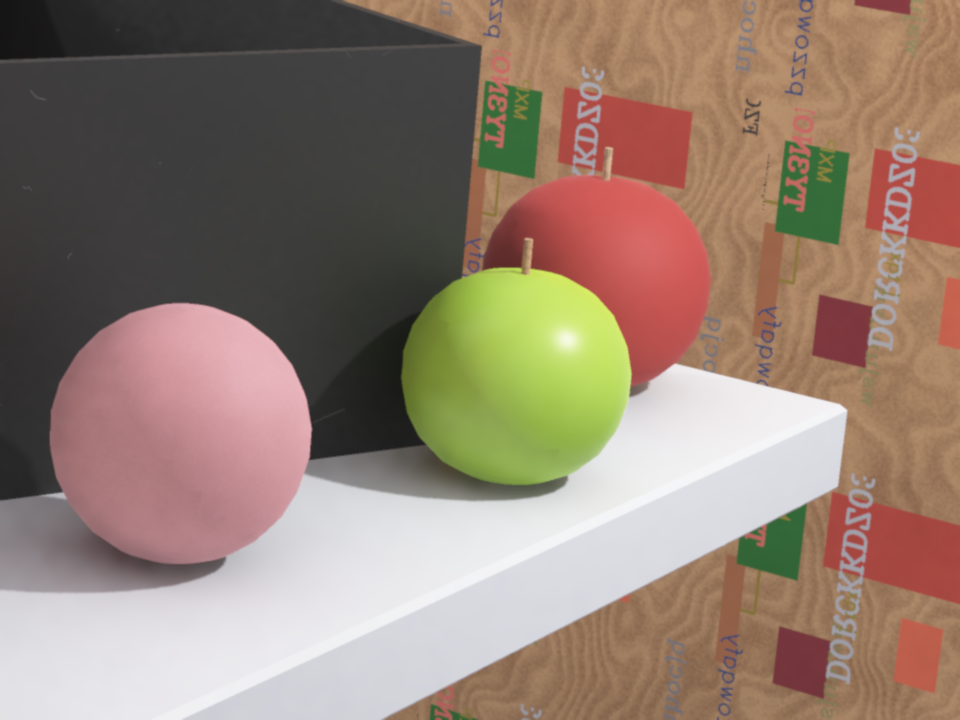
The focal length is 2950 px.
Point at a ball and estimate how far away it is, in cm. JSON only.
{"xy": [180, 434], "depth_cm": 72.3}
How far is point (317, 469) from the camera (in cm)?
84.5
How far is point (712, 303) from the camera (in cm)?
137.7
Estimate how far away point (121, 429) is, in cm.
72.5
